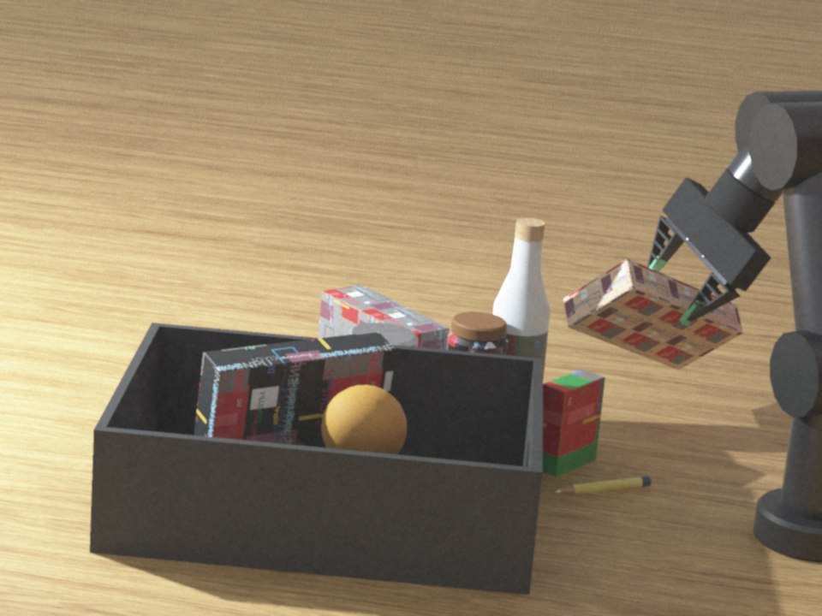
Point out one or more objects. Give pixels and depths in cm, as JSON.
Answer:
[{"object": "box", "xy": [571, 421], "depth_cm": 220.8}]

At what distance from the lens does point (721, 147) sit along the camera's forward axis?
3625 mm

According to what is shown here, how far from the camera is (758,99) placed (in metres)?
2.241

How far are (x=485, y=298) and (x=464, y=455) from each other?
0.559 meters

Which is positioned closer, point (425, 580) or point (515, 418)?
point (425, 580)

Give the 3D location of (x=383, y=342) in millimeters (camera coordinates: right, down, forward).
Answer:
(-27, 33, 2077)

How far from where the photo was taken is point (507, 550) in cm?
193.6

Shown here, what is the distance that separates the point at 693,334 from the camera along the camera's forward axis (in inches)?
92.51

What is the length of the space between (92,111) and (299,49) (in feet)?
2.248

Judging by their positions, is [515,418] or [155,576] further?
[515,418]

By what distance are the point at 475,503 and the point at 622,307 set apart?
43.2 centimetres

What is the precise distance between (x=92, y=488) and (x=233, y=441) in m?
0.136

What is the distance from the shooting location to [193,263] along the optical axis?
9.187 ft

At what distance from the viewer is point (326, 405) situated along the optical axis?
206.0cm

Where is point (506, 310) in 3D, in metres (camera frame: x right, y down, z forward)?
(0.100, 0.003, 2.271)

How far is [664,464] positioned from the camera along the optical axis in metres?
2.271

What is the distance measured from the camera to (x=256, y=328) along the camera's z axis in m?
2.579

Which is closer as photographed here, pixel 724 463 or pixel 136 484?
pixel 136 484
